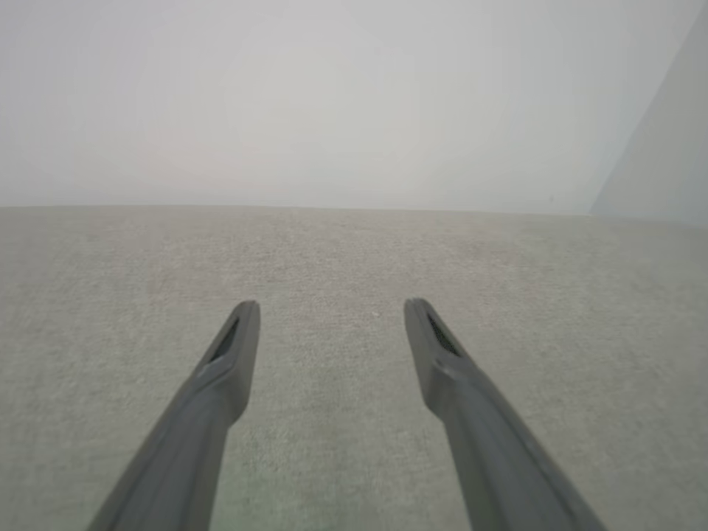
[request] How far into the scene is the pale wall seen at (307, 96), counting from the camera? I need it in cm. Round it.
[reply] 45 cm
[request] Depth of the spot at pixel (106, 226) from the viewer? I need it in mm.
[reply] 283 mm
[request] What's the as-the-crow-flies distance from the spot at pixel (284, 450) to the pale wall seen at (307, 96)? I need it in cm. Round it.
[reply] 42 cm
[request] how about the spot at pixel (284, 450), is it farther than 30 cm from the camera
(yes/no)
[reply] no
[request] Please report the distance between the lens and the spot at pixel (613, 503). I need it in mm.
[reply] 162 mm
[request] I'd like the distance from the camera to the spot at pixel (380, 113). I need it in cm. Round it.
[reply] 50 cm
